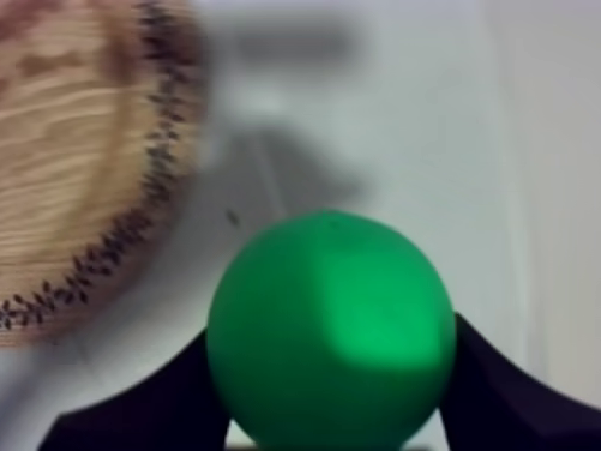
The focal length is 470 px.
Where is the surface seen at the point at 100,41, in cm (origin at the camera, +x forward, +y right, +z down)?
(25.5, -12.7, -11.3)

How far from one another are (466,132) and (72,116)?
280 mm

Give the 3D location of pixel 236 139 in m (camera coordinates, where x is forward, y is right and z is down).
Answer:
(0.293, -0.041, -0.054)

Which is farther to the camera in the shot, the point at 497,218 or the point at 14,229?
the point at 497,218

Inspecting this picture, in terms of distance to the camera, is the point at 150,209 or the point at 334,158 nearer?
the point at 150,209

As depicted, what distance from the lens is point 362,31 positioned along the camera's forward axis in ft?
1.00

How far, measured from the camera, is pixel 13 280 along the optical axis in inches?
10.00

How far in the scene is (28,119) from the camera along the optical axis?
24.9 centimetres

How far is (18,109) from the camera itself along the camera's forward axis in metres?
0.25

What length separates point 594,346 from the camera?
0.34m

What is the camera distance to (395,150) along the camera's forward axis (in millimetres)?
325

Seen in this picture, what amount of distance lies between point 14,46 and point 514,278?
0.42 metres

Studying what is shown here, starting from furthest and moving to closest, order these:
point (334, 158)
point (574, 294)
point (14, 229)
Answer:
point (574, 294)
point (334, 158)
point (14, 229)

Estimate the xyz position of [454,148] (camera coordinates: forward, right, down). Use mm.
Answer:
(338, 116, -59)

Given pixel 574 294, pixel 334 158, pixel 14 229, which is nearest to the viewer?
pixel 14 229

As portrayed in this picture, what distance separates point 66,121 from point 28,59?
0.05 metres

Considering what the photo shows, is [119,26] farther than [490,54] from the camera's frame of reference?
No

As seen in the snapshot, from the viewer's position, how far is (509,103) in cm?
34.5

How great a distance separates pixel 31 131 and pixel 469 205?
319 millimetres

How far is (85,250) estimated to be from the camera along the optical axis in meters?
0.27

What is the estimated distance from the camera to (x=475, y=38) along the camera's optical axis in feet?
1.08

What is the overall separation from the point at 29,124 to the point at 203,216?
12.9cm

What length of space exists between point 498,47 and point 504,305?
22.1 centimetres
